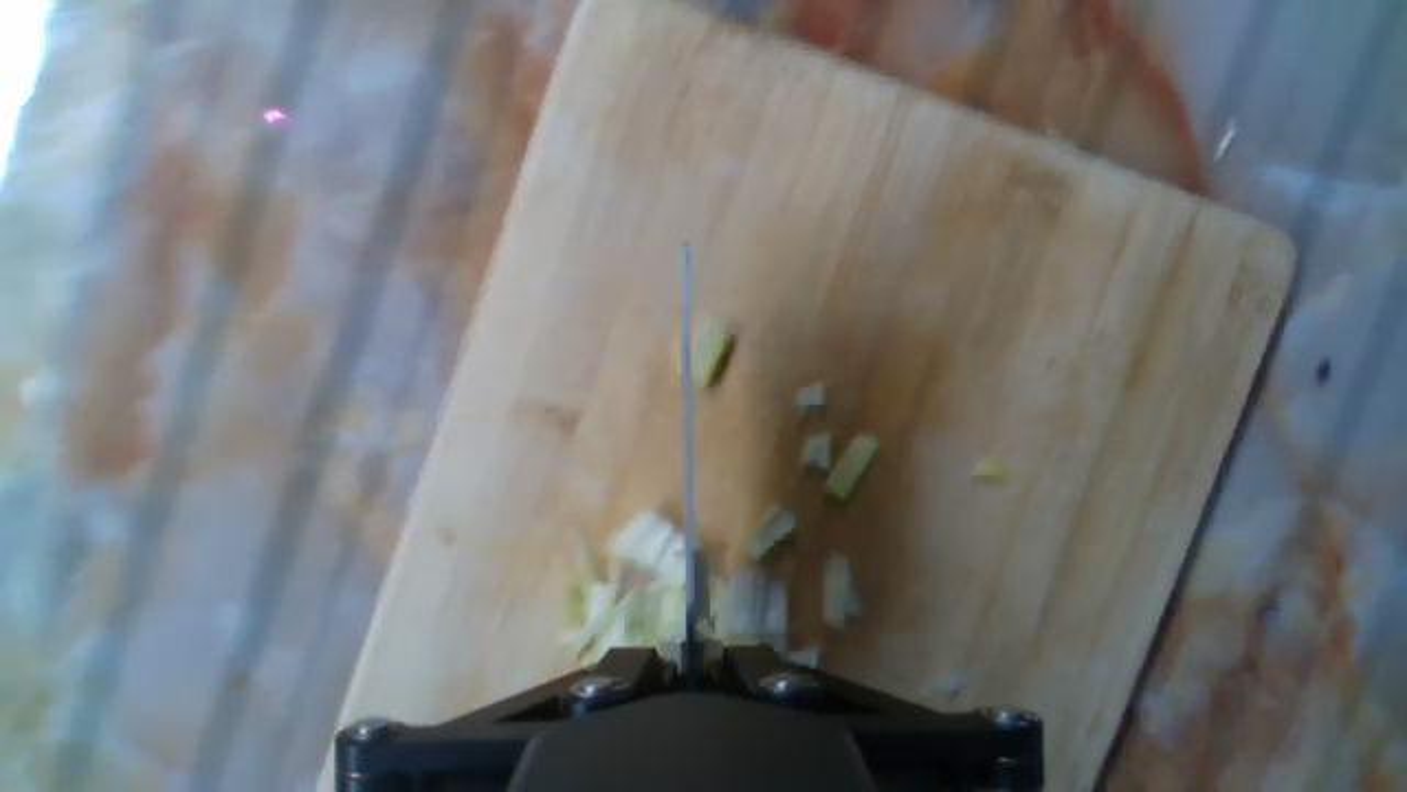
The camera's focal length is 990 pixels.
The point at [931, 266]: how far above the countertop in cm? ~1.7 cm
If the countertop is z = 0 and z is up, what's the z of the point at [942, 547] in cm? ~1.7 cm
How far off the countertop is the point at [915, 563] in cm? ~1.7 cm
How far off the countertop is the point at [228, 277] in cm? ~0.0 cm
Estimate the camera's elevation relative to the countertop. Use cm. ~31.8 cm
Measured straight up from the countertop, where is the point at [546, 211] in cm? ~1.9 cm
